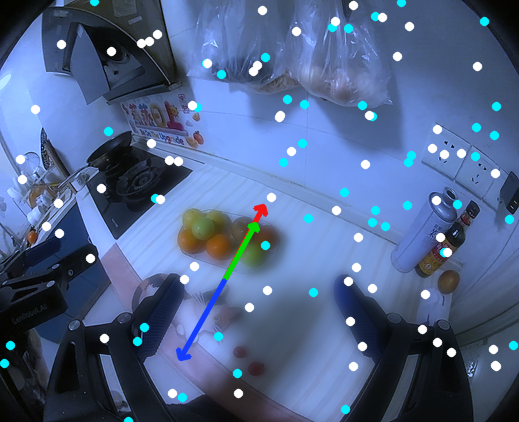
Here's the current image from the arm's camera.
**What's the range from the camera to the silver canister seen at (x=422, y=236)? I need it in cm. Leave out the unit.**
30.6

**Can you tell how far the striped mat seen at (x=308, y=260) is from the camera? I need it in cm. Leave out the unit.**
46.5

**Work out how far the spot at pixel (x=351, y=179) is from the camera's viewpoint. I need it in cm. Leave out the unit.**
44.0

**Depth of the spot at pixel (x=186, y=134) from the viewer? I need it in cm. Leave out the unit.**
72.6

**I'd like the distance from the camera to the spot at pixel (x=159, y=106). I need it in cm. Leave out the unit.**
68.9

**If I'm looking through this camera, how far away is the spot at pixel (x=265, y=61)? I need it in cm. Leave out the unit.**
27.8

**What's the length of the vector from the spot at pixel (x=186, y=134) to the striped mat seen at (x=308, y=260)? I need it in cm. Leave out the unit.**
66.1

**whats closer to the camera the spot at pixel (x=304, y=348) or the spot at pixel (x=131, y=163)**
spot at pixel (x=304, y=348)

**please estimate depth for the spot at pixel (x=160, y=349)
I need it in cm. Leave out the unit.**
35.0

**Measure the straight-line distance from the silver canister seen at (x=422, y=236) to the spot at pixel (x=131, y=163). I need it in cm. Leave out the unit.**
120.5

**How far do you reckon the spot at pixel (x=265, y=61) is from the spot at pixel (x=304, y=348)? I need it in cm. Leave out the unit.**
55.1

